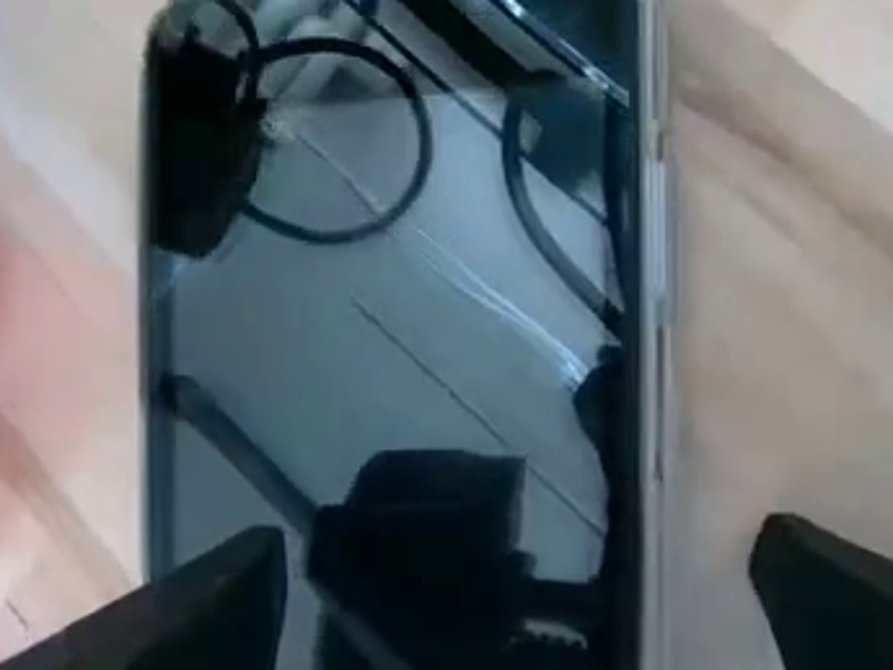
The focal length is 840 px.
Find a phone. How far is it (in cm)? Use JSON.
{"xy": [415, 342], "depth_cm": 10.8}
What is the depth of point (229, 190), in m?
0.113
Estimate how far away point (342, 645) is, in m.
0.110
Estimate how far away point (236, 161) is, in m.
0.112
